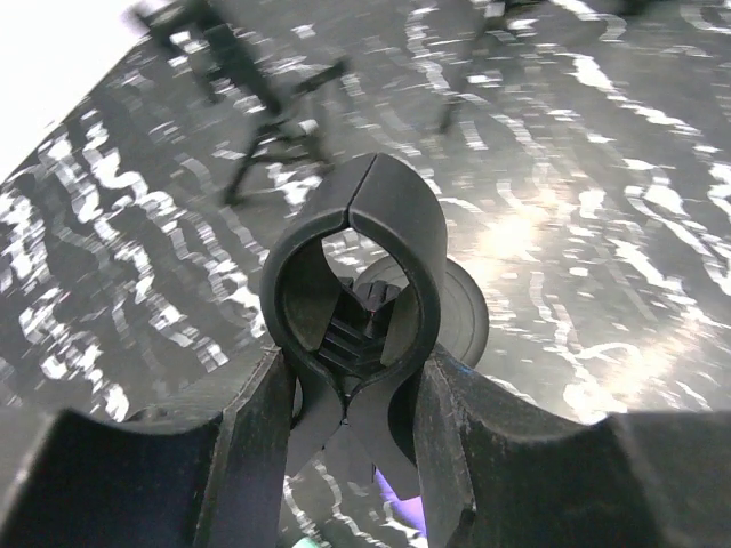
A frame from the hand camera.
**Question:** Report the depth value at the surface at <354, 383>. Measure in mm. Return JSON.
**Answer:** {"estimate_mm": 118}

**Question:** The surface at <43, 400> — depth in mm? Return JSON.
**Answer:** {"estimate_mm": 407}

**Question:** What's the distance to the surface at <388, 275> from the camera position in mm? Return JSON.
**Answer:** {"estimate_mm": 354}

